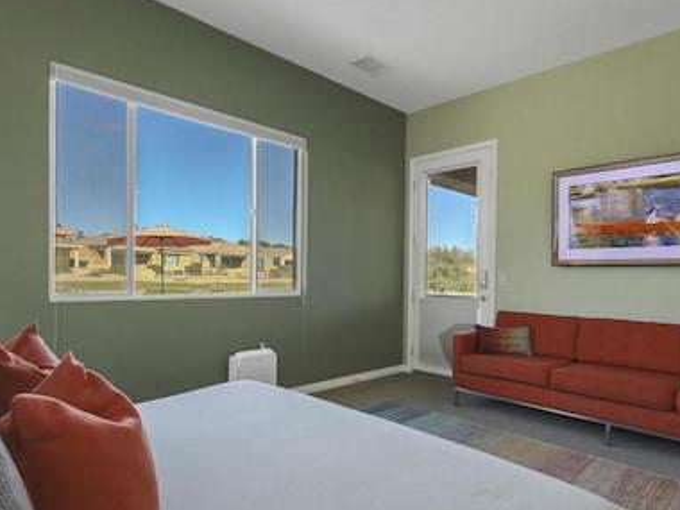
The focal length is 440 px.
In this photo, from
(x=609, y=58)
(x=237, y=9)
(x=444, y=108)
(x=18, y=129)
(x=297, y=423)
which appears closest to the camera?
(x=297, y=423)

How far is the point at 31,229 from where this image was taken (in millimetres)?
2669

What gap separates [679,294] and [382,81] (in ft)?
10.4

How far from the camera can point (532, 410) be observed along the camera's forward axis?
3870 mm

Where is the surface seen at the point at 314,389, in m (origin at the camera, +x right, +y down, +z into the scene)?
(-0.27, 1.32, 4.28)

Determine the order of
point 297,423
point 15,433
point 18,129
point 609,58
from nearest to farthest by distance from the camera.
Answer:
point 15,433 < point 297,423 < point 18,129 < point 609,58

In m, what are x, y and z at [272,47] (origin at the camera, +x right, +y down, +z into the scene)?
(-0.61, -1.80, 3.96)

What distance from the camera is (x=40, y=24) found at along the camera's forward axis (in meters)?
2.76

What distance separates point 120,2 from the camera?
312cm

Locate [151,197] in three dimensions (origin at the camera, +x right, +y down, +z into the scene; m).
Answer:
(-1.45, -0.43, 3.32)

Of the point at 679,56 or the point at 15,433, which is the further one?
the point at 679,56

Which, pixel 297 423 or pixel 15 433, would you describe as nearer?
pixel 15 433

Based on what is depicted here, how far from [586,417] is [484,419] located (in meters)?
0.71

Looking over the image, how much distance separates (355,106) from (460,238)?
1.84 m

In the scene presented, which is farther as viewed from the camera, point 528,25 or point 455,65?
point 455,65

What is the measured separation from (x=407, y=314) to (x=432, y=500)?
426cm

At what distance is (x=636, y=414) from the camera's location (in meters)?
3.05

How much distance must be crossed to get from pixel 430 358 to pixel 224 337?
2.55 metres

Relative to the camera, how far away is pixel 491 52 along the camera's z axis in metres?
4.03

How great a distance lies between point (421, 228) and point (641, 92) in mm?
2313

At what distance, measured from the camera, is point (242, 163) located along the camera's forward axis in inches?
155

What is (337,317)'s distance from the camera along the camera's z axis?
4572 millimetres

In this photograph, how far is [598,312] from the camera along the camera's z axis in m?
4.03
